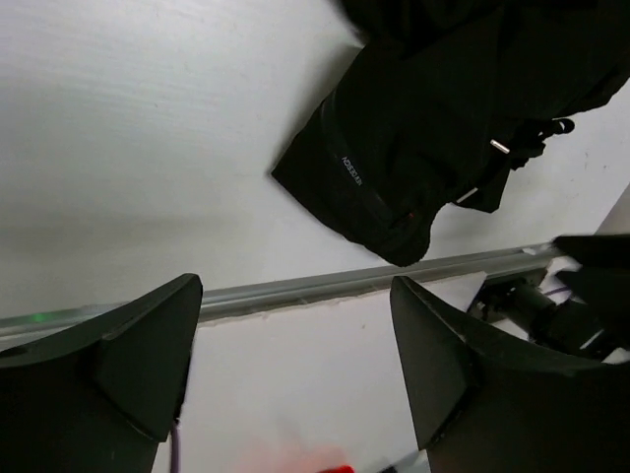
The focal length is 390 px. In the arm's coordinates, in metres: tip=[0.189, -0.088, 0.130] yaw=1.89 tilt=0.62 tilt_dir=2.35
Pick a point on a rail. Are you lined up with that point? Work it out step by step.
Rail: pixel (325, 286)
Where the gripper would land if lowered straight down: (192, 169)
Offset right in the picture ≈ 0.101 m
Offset up in the picture ≈ -0.146 m
Picture right, in the arm's axes = (cos(yaw), sin(yaw)) = (cos(1.89), sin(1.89)) = (-0.314, 0.949)
Picture up, in the arm's axes = (-sin(yaw), cos(yaw)) = (-0.949, -0.314)
Move = offset right * picture right + offset up * picture up = 0.101 * (-0.314, 0.949) + (-0.146) * (-0.949, -0.314) = (0.107, 0.142) m
Target = tip + move = (0.189, -0.088) + (0.107, 0.142) = (0.296, 0.054) m
Distance to move = sqrt(0.107^2 + 0.142^2) = 0.178 m
Lined up (within 0.02 m)? 0.178 >= 0.02, so no
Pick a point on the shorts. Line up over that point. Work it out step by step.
Shorts: pixel (443, 128)
Where the gripper would land if lowered straight down: (192, 169)
Offset right in the picture ≈ 0.144 m
Offset up in the picture ≈ 0.016 m
Picture right, in the arm's axes = (cos(yaw), sin(yaw)) = (cos(1.89), sin(1.89)) = (-0.314, 0.949)
Picture up, in the arm's axes = (-sin(yaw), cos(yaw)) = (-0.949, -0.314)
Move = offset right * picture right + offset up * picture up = 0.144 * (-0.314, 0.949) + 0.016 * (-0.949, -0.314) = (-0.060, 0.132) m
Target = tip + move = (0.189, -0.088) + (-0.060, 0.132) = (0.129, 0.044) m
Distance to move = sqrt((-0.060)^2 + 0.132^2) = 0.145 m
Already lined up (within 0.02 m)? 0.145 >= 0.02, so no
